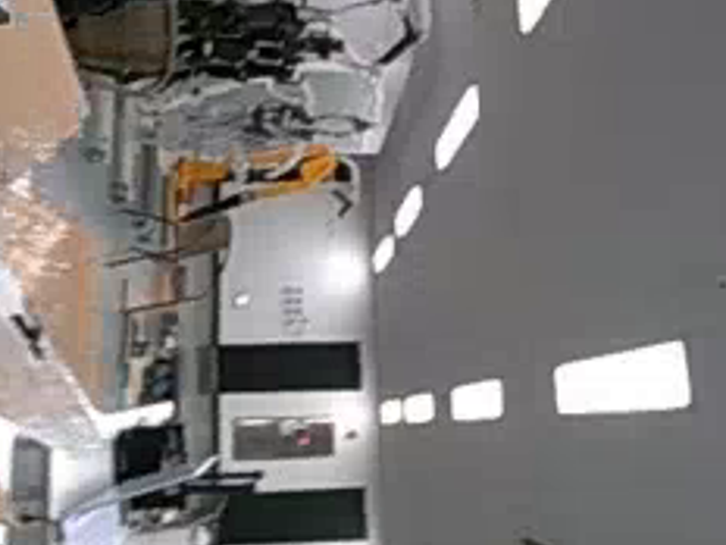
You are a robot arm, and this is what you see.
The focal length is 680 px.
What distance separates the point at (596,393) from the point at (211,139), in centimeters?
339.5 cm
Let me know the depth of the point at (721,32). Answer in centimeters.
251.1 cm
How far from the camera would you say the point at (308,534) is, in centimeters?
815.4 cm
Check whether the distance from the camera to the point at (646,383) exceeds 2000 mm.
yes
